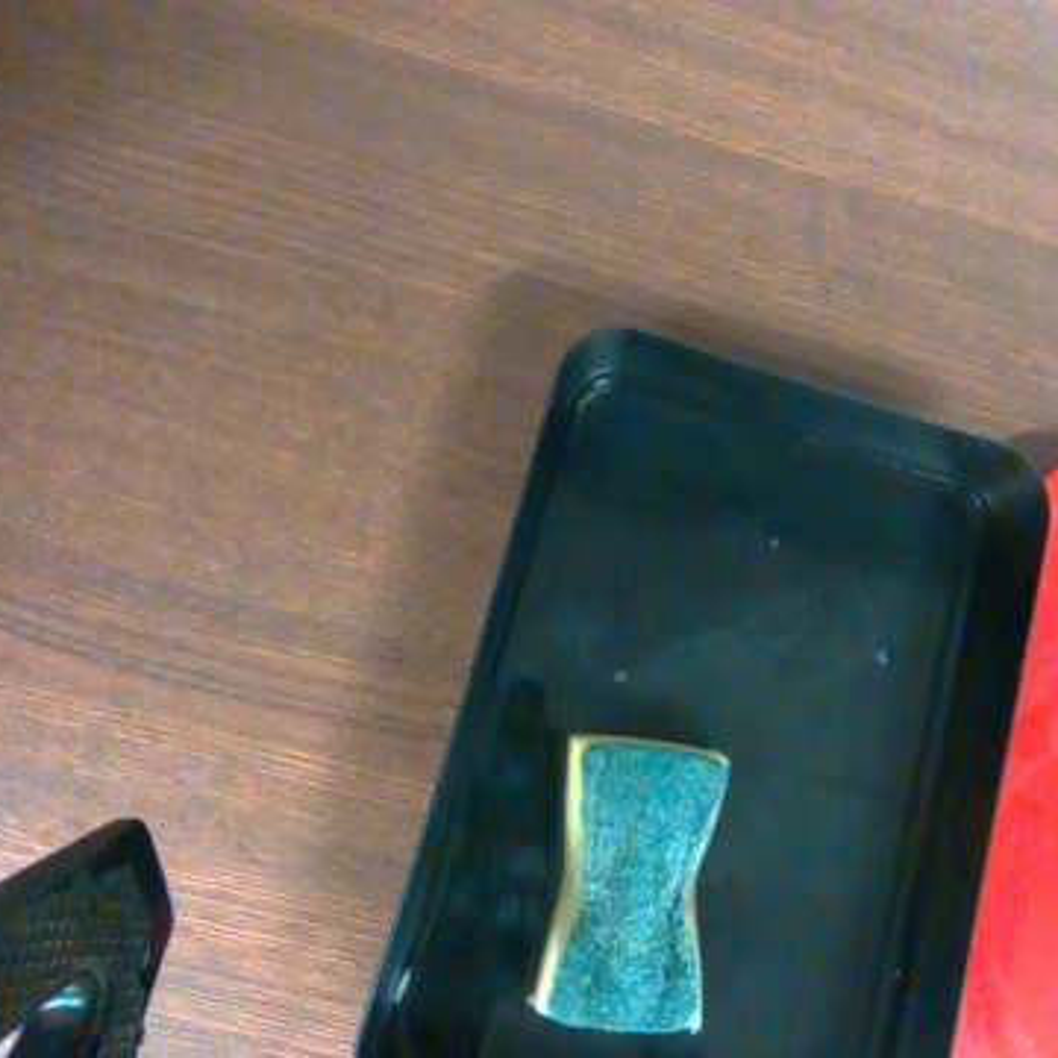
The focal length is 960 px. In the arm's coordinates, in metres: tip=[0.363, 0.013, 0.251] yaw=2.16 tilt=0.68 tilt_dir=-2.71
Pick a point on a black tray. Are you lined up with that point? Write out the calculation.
Black tray: at (765, 592)
Spot straight below the gripper: (543, 771)
Gap right in the image ~ 0.082 m
Gap up in the image ~ 0.068 m
Image right, in the arm's axes = (cos(yaw), sin(yaw)) = (cos(2.16), sin(2.16)) = (-0.556, 0.831)
Image up, in the arm's axes = (-sin(yaw), cos(yaw)) = (-0.831, -0.556)
Move = gap right * image right + gap up * image up = 0.082 * (-0.556, 0.831) + 0.068 * (-0.831, -0.556) = (-0.102, 0.030) m
Target = tip + move = (0.363, 0.013) + (-0.102, 0.030) = (0.261, 0.043) m
Length of the move = sqrt((-0.102)**2 + 0.030**2) = 0.106 m
Lined up (within 0.02 m)? 0.106 >= 0.02, so no
